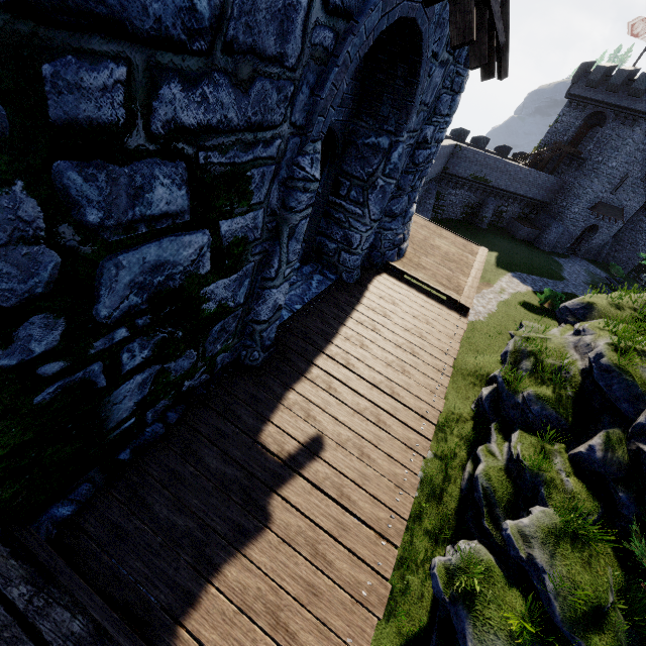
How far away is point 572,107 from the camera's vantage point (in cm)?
3675

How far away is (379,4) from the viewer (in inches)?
113

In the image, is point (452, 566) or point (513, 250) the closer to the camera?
point (452, 566)

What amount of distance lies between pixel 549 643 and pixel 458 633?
5.73 ft

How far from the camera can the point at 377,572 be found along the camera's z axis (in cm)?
325

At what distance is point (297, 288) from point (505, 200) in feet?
131

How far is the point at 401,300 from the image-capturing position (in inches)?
292

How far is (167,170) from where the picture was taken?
6.66ft

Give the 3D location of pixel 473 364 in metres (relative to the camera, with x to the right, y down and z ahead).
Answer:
(7.35, 2.04, 15.73)

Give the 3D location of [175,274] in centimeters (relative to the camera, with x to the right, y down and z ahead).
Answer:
(-119, -39, 260)

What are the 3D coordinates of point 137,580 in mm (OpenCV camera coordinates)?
(-1524, 2122, 2658)

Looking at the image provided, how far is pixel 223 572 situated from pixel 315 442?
1.61 metres

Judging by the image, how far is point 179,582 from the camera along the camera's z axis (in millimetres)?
2723

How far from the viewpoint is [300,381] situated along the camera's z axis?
187 inches

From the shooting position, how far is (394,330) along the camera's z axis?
253 inches

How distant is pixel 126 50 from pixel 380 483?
14.3 ft

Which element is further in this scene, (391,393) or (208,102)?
(391,393)

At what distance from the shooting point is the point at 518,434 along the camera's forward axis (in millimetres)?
10008

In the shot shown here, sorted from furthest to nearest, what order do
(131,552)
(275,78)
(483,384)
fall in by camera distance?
(483,384), (131,552), (275,78)

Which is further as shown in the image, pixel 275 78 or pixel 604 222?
pixel 604 222

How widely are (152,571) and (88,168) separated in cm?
309

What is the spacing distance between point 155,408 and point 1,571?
1.53m

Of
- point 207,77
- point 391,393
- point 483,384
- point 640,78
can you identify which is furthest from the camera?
point 640,78
